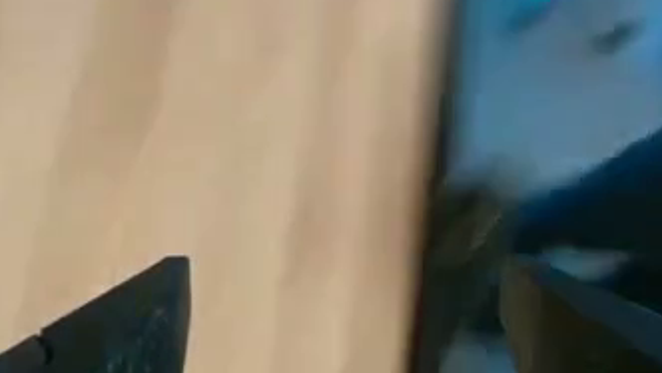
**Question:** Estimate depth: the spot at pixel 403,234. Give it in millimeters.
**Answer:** about 446 mm

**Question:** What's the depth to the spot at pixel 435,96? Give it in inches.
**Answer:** about 19.0 in

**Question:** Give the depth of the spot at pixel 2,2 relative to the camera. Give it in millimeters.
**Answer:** about 320 mm

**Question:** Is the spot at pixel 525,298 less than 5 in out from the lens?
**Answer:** yes

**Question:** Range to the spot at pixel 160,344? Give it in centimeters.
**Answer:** about 8.7 cm

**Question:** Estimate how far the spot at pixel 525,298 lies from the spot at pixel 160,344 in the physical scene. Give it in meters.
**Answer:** about 0.054 m

